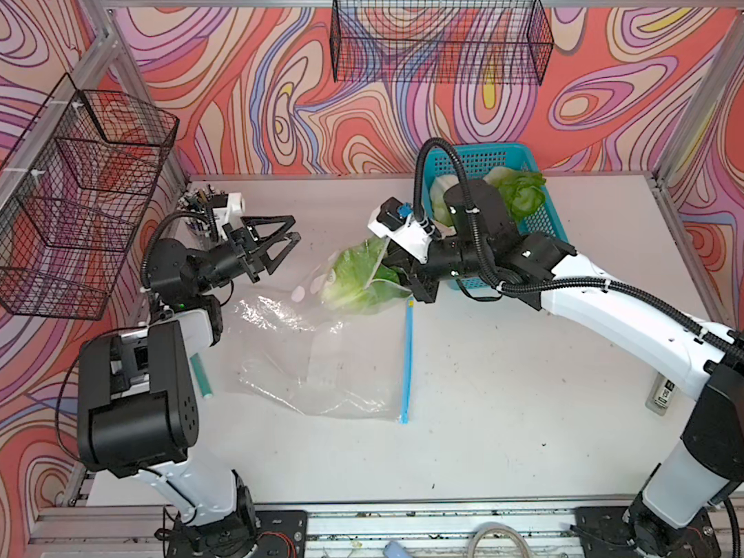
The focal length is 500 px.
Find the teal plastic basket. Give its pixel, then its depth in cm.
(546, 220), 103.1 cm
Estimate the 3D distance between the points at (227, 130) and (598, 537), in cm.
105.4
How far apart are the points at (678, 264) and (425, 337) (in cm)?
57.3
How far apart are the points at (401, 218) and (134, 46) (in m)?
0.718
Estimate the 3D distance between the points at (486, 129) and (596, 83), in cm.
25.3
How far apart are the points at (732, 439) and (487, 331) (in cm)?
53.7
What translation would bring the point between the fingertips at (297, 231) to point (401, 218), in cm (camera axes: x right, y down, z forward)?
16.6, -2.0, -16.7
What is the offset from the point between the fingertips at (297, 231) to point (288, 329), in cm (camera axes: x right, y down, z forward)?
-4.6, 18.7, 14.7
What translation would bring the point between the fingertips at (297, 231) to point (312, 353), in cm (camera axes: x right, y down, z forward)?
0.4, 22.4, 11.8
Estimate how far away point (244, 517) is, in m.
0.670
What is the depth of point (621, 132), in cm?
118.7
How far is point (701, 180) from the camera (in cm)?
111.9
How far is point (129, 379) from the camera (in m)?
0.523
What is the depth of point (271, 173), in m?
1.251
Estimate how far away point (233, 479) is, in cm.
67.2
